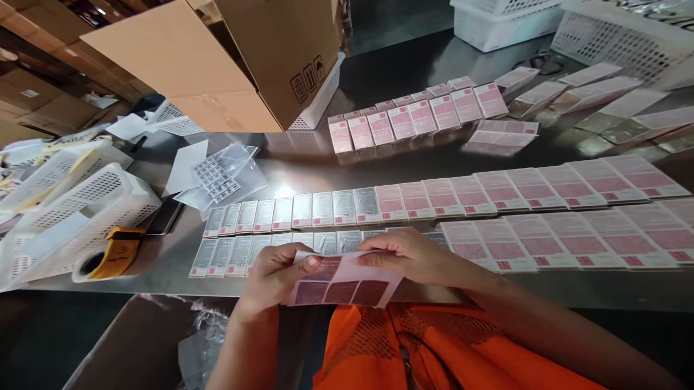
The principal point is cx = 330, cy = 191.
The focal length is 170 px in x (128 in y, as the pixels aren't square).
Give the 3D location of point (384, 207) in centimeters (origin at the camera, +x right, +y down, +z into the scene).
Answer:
(10.7, 4.1, 33.8)

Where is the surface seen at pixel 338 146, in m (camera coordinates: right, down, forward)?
(0.022, -0.158, 0.449)

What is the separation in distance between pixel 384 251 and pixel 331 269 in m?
0.072

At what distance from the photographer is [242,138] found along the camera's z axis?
790 mm

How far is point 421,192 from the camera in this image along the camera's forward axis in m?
0.337

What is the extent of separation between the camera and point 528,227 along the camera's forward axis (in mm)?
269

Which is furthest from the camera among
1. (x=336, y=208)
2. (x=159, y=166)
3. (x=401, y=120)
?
(x=159, y=166)

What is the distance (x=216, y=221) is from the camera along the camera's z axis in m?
0.433

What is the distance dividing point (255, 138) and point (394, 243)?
834 millimetres

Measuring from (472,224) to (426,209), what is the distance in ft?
0.238

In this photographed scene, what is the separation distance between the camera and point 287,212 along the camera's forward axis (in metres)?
0.389

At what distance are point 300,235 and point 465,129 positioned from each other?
53.6 centimetres

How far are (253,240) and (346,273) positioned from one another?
24.3cm

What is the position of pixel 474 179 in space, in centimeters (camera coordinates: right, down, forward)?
(27.2, -3.0, 32.2)

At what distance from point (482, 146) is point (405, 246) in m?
0.420

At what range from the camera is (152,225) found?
543 mm

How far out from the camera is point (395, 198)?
13.41 inches

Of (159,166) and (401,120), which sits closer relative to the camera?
(401,120)

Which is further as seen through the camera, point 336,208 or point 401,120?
point 401,120

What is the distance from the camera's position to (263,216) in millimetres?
401

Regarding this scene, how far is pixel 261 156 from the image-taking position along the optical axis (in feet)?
2.306

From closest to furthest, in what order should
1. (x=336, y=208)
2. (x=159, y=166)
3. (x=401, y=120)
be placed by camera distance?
1. (x=336, y=208)
2. (x=401, y=120)
3. (x=159, y=166)
